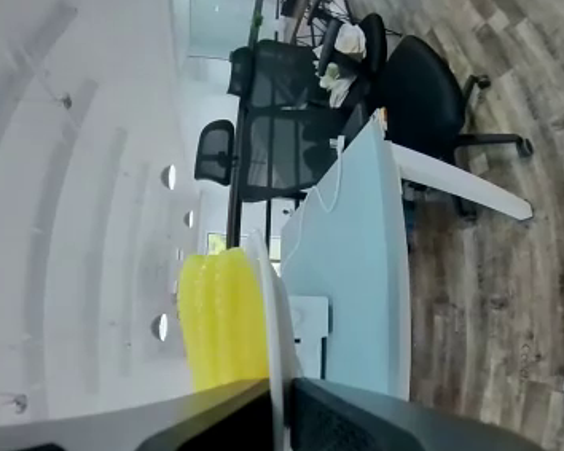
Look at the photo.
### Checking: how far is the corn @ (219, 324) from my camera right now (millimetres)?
103

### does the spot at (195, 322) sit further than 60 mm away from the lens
Yes

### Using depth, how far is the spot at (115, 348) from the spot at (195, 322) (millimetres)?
5835

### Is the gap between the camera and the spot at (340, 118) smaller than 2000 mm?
Yes

